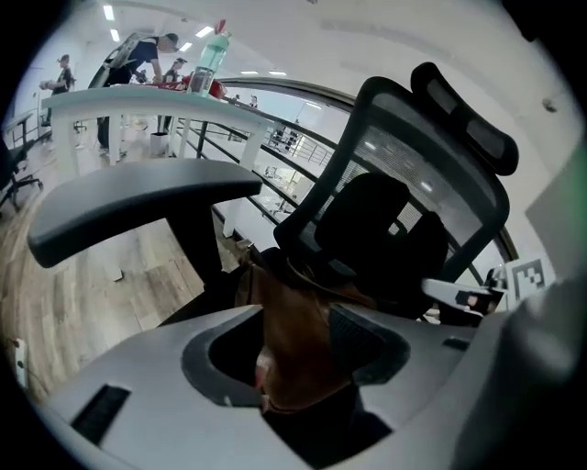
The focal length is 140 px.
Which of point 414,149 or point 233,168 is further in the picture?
point 414,149

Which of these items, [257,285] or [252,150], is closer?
[257,285]

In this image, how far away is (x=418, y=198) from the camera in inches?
9.41

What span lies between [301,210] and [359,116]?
26.0 cm

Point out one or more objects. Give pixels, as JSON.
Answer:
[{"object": "brown leather bag", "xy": [293, 322]}]

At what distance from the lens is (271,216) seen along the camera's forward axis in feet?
2.835

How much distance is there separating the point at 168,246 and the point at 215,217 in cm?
41.1

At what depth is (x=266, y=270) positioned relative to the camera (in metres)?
0.270

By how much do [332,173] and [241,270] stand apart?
274 mm

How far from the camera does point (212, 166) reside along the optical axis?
0.482ft

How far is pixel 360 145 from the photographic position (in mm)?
254

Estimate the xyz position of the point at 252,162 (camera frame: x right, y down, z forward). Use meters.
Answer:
(-0.209, -0.353, 0.613)

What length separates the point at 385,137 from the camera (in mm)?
236

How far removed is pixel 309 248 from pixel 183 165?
0.292 meters

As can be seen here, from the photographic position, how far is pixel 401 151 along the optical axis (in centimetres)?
23.3

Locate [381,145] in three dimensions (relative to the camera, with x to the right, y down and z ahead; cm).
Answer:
(18.6, -19.4, 24.3)

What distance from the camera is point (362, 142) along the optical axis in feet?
0.825

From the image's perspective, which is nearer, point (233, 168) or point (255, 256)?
point (233, 168)
